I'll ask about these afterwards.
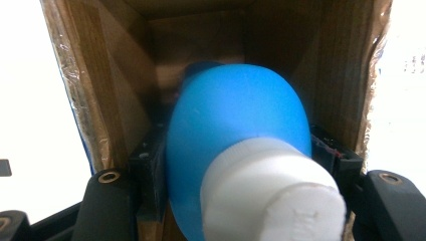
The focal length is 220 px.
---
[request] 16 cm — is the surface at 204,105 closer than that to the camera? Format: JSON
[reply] {"answer": true}
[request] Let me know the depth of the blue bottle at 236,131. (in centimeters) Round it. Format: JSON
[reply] {"answer_cm": 7}
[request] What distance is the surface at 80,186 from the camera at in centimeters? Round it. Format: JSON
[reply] {"answer_cm": 25}
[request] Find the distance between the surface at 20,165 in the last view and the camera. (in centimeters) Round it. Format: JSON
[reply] {"answer_cm": 24}
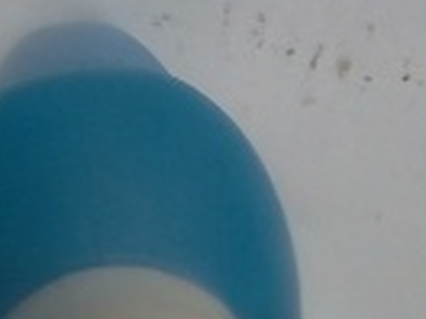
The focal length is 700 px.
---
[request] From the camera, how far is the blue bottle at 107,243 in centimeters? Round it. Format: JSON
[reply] {"answer_cm": 8}
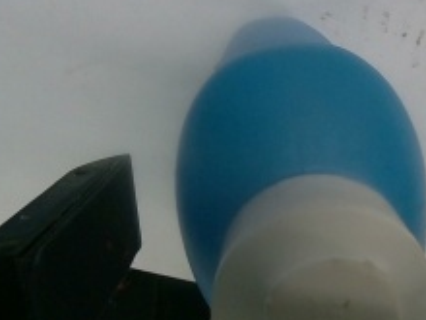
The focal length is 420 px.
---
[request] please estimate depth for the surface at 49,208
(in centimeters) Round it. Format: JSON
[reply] {"answer_cm": 8}
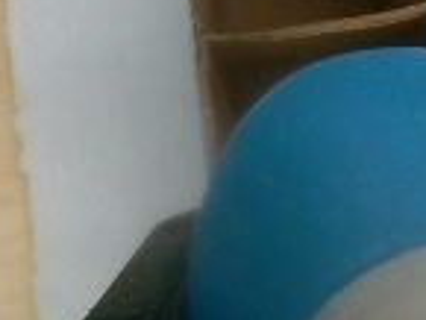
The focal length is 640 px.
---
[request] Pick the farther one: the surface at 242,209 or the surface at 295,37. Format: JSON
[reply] {"answer": "surface at 295,37"}
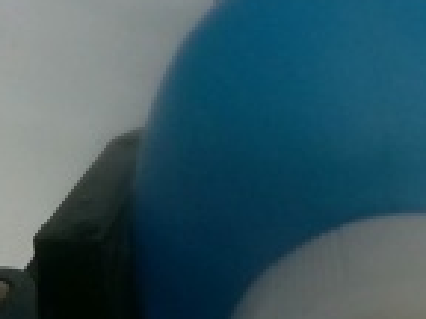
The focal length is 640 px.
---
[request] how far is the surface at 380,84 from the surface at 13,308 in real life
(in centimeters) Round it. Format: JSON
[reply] {"answer_cm": 5}
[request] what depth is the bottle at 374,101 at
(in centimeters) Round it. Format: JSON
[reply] {"answer_cm": 7}
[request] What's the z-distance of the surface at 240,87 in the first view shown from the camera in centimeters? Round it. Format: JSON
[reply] {"answer_cm": 8}
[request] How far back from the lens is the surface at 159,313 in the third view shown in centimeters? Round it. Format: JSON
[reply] {"answer_cm": 39}
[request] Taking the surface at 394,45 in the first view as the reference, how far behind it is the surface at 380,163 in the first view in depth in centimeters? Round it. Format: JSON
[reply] {"answer_cm": 5}
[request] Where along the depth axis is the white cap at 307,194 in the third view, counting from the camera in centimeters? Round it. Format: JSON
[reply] {"answer_cm": 6}
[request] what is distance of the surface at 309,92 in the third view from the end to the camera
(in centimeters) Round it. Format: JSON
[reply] {"answer_cm": 8}
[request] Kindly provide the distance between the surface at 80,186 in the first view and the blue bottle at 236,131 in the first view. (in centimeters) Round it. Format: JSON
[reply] {"answer_cm": 26}
